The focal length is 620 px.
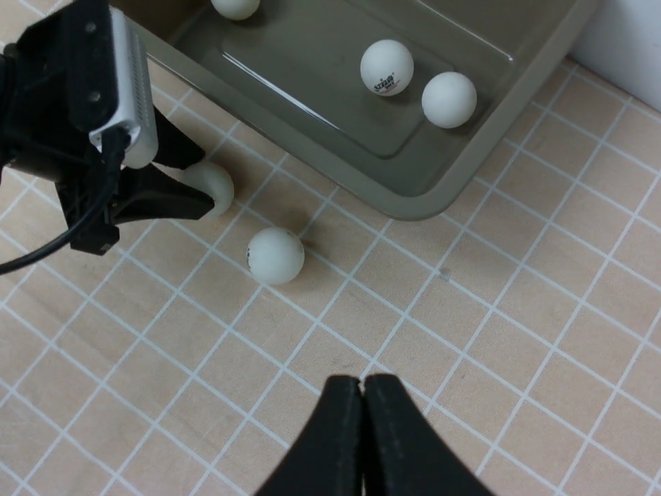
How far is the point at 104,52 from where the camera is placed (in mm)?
301

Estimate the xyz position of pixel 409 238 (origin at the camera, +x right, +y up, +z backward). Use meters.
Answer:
(0.058, 0.007, -0.455)

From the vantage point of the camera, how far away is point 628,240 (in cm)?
44.9

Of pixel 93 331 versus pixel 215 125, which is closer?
pixel 93 331

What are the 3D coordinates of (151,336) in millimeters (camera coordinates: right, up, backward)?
(-125, -62, -439)

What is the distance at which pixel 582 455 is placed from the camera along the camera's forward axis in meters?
0.403

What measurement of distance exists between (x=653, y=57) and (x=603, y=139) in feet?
0.213

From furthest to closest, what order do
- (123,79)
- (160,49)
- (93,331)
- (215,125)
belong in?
1. (215,125)
2. (93,331)
3. (160,49)
4. (123,79)

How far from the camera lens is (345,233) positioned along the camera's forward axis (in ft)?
1.504

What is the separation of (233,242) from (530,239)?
0.711 ft

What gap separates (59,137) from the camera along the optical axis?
0.343 meters

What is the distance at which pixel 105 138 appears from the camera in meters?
0.297

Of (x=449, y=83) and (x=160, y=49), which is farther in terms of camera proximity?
(x=449, y=83)

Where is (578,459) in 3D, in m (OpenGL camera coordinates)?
(0.161, -0.137, -0.403)

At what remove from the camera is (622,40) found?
1.488 feet

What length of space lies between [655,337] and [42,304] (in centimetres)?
42.9

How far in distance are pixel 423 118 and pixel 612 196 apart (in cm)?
15.2

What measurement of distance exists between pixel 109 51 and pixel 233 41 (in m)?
0.225

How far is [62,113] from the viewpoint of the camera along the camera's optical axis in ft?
1.109

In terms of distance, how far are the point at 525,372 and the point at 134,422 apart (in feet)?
0.873

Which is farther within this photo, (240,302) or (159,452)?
(240,302)

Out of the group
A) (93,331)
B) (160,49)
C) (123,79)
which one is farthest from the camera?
(93,331)

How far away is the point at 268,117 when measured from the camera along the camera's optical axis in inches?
15.25
